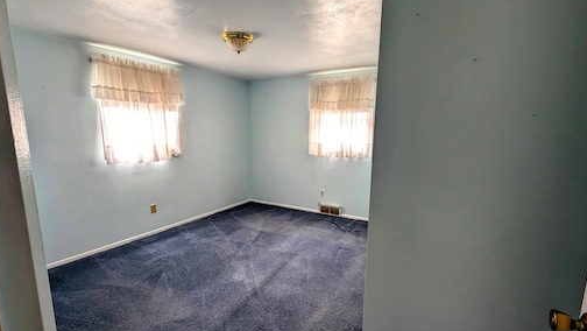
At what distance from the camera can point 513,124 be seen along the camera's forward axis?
802mm

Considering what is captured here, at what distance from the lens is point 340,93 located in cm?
390

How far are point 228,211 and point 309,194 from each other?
50.3 inches

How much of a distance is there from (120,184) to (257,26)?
2223 millimetres

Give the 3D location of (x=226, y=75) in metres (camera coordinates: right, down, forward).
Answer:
(-0.97, -1.30, 4.17)

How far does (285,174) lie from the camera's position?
15.0 feet

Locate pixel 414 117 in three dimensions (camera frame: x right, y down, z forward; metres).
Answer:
(0.38, -0.15, 0.90)

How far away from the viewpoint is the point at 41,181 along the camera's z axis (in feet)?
7.99

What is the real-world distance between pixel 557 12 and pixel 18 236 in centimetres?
120

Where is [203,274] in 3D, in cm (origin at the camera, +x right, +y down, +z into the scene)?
(-81, 98, 249)

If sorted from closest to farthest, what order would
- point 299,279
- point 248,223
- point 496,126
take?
point 496,126 < point 299,279 < point 248,223

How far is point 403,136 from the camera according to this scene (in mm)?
919

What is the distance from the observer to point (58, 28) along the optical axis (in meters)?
2.28

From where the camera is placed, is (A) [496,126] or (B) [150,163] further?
(B) [150,163]

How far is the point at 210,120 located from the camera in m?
4.05

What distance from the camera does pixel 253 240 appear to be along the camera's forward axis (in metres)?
3.27

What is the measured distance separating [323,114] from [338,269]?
2.24 meters

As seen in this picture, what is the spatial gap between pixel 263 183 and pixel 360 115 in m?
1.96

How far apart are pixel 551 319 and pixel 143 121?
3467 mm

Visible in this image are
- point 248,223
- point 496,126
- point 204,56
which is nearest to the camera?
point 496,126

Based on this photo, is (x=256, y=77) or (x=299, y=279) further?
(x=256, y=77)

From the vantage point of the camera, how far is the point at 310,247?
3.10 m
